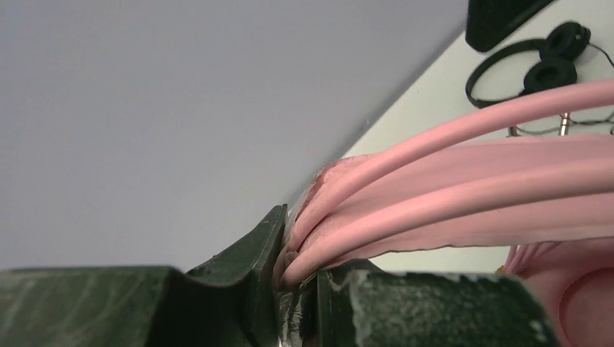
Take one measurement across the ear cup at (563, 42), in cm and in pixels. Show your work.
True size ≈ 6.3 cm
Edge pixels: (549, 35), (581, 53)
Size in pixels = √((581 − 549)² + (53 − 35)²) = 37 px
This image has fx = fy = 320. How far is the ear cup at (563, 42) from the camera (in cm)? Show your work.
Depth = focal length × true size ÷ size in pixels = 320 × 6.3 ÷ 37 = 54.5 cm
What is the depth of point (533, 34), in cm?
62.3
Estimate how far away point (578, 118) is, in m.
0.47
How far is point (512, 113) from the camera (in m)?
0.08
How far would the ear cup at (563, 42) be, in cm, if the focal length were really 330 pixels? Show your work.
Depth = focal length × true size ÷ size in pixels = 330 × 6.3 ÷ 37 = 56.2 cm
